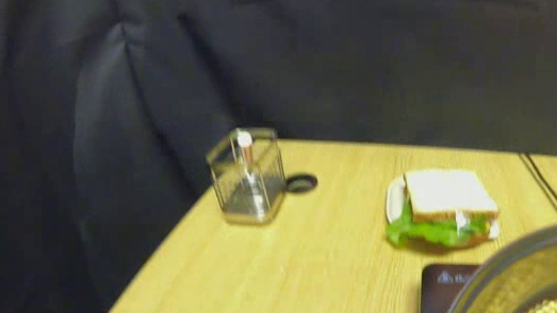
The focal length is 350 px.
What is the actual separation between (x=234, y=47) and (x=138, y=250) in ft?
1.787

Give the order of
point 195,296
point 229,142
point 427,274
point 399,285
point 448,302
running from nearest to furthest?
point 448,302 → point 427,274 → point 399,285 → point 195,296 → point 229,142

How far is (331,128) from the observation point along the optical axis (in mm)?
645

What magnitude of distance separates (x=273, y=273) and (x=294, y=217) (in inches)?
3.94

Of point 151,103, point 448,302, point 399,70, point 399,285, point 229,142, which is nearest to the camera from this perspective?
point 448,302

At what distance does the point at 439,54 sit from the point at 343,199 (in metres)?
0.317

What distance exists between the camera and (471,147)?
1.788 ft

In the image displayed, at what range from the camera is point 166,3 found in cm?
65.4

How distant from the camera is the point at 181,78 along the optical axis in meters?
0.730

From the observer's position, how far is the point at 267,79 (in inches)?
25.59

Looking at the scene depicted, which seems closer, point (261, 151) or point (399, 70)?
point (261, 151)

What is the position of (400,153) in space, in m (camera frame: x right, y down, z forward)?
(0.195, -0.006, 0.521)

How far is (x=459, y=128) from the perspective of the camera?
21.23 inches

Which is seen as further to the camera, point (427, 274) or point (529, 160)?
point (529, 160)

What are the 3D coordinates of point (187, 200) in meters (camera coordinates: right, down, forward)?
(-0.249, 0.127, 0.893)

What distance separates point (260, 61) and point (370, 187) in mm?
359

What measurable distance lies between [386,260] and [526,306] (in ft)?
0.572

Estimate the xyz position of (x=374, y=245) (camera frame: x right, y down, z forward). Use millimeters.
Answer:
(102, 111, 348)

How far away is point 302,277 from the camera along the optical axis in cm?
32.5

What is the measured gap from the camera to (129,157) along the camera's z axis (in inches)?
28.98

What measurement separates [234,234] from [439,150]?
1.172 ft

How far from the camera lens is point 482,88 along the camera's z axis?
48.9 centimetres

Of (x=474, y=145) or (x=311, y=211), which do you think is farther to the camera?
(x=474, y=145)
